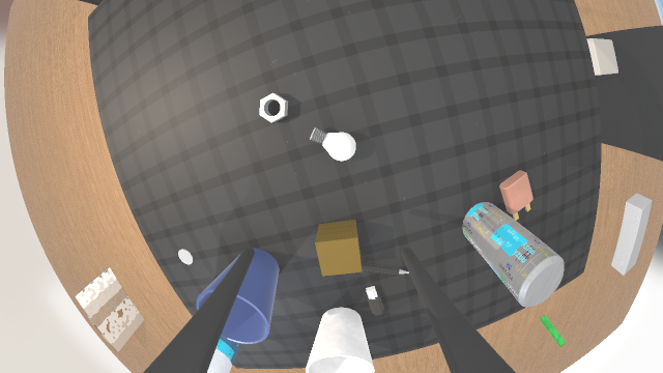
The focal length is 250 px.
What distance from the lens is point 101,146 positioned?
49.01 inches

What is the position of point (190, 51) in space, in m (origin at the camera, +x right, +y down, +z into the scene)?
(-0.163, -0.156, 0.224)

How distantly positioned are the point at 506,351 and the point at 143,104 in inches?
119.65

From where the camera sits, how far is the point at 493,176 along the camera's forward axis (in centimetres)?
25.0

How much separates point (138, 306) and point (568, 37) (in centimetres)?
301.4

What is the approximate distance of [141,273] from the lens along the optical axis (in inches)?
61.02

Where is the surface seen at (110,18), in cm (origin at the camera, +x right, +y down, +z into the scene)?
(-33.3, -25.3, 20.2)

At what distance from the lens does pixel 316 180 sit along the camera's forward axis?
0.262 meters

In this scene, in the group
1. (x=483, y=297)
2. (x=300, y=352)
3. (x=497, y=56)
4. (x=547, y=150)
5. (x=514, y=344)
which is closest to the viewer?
(x=497, y=56)

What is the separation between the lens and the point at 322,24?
213 mm

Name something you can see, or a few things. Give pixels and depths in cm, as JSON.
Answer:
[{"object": "cube", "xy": [338, 248], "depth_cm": 23.8}, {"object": "can", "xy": [514, 254], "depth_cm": 16.6}, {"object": "plug", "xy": [374, 300], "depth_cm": 29.3}, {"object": "nut", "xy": [266, 104], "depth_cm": 23.3}, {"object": "bulb", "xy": [336, 143], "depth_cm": 22.4}, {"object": "cup", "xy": [253, 292], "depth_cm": 21.2}]

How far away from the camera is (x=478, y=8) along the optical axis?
19.4cm

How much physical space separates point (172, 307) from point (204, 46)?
2202mm

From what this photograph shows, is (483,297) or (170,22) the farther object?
(483,297)

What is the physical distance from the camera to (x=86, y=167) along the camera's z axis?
130.2 centimetres

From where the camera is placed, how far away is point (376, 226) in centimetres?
27.5

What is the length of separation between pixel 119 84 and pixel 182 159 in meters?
0.160

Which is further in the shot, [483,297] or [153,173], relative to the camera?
[483,297]
